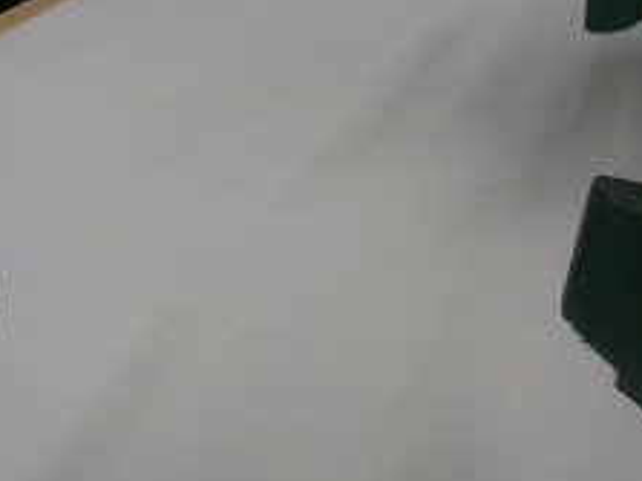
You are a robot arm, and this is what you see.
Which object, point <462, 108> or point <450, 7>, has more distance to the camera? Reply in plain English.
Probably point <450, 7>.
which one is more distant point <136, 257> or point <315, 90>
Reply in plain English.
That's point <315, 90>.
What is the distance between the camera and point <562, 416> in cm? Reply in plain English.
Roughly 19.0 centimetres.
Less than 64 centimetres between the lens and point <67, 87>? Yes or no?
Yes.
